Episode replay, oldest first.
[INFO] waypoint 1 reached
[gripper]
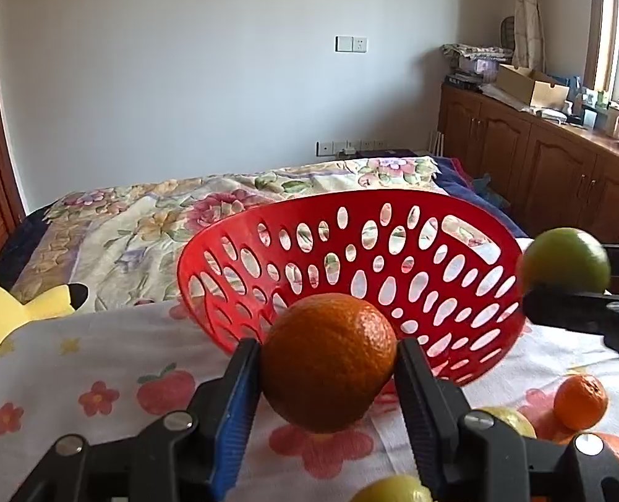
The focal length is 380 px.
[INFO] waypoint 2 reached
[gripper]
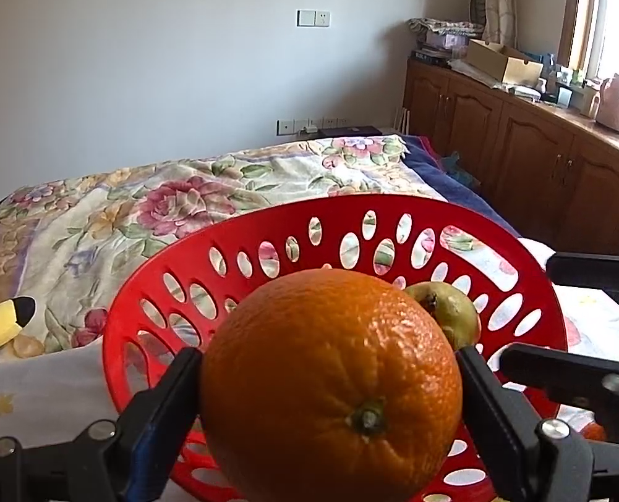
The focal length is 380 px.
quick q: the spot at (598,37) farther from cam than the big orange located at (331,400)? yes
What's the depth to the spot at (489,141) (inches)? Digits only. 59.8
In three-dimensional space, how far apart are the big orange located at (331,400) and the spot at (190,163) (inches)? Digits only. 45.6
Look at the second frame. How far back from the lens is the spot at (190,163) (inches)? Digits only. 44.3
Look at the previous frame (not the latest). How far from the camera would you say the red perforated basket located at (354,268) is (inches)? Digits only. 14.1
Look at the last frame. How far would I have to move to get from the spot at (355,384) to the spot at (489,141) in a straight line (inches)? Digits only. 68.2
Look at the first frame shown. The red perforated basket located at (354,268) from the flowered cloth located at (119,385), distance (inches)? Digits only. 9.3
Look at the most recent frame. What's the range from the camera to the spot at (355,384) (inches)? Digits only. 2.8
